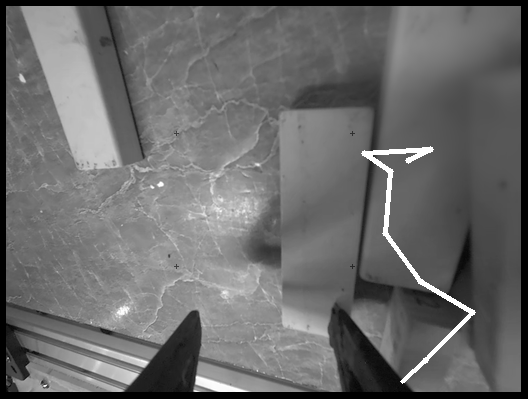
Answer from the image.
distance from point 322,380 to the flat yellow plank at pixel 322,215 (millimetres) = 105
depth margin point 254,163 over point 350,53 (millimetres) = 24
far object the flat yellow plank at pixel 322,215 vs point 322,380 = point 322,380
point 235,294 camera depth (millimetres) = 130
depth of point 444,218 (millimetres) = 70
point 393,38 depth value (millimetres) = 63
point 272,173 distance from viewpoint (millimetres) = 99
